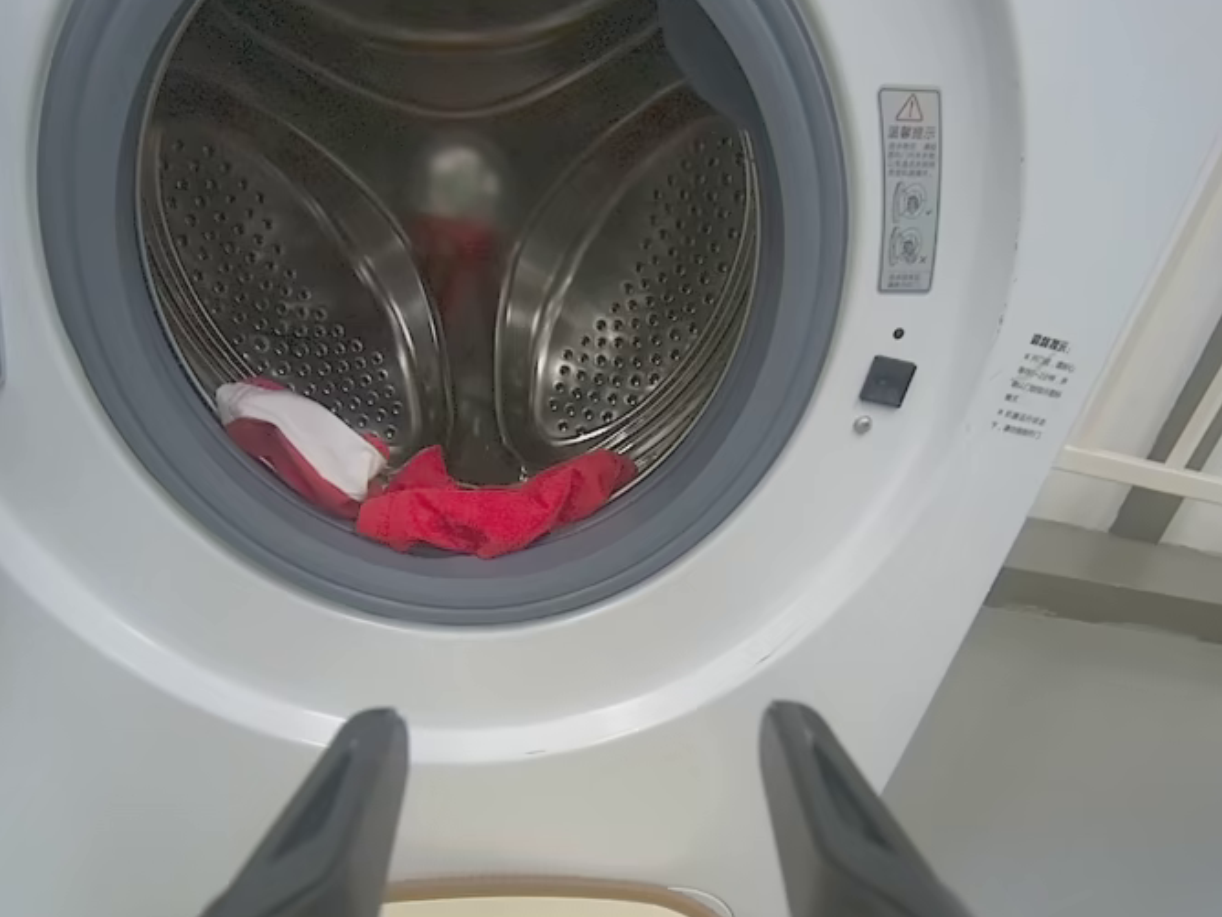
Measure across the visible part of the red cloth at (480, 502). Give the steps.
Physical size ≈ 12.2 cm
Endpoints: (371, 499), (601, 506)
Size in the image = √((601 - 371)² + (506 - 499)²) = 230 px
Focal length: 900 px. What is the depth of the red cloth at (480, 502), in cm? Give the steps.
Depth = focal length × physical size / size in the image = 900 × 12.2 / 230 = 47.7 cm
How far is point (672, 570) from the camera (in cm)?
45.3
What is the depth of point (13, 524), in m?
0.401
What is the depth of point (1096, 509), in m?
1.517
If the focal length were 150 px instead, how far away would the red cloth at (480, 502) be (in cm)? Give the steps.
Depth = focal length × physical size / size in the image = 150 × 12.2 / 230 = 8.0 cm
